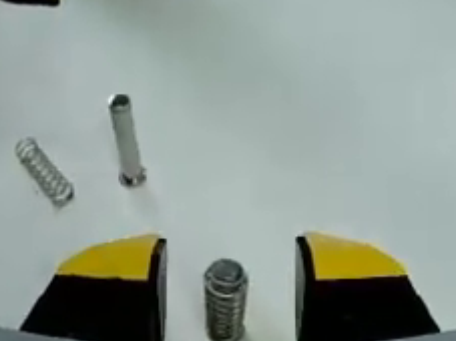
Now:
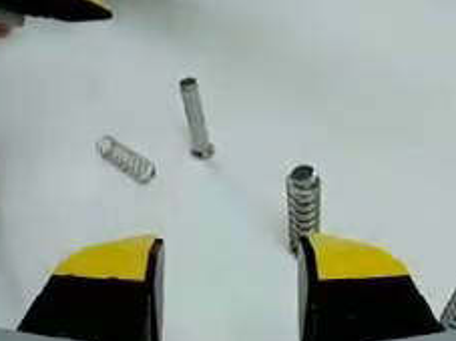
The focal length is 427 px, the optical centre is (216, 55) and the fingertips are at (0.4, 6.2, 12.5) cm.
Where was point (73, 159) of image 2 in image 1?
out of view
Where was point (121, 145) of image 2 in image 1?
[43, 154]
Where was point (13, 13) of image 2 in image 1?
out of view
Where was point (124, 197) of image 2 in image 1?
[39, 217]
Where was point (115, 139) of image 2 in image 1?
[38, 145]
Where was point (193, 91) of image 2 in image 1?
[126, 112]
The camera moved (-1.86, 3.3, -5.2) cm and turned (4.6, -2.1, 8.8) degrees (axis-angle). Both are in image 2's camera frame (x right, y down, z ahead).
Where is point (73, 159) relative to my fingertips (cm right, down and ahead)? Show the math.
Match in image 1: out of view, so can't triangulate
Depth ≈ 30.2 cm
Right of the camera ≈ -10.8 cm
Down from the camera ≈ 7.9 cm
Offset = (right, down, depth) − fingertips = (-10.8, 7.9, 30.2) − (0.4, 6.2, 12.5) = (-11.2, 1.7, 17.7) cm
Between the fingers? no
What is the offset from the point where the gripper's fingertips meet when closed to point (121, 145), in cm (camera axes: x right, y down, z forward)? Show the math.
Match in image 1: (43, 154)
Lens distortion: too large to triangulate
Depth ≈ 29.9 cm
Right of the camera ≈ -6.9 cm
Down from the camera ≈ 6.5 cm
Offset = (right, down, depth) − fingertips = (-6.9, 6.5, 29.9) − (0.4, 6.2, 12.5) = (-7.3, 0.3, 17.4) cm
Between the fingers? no
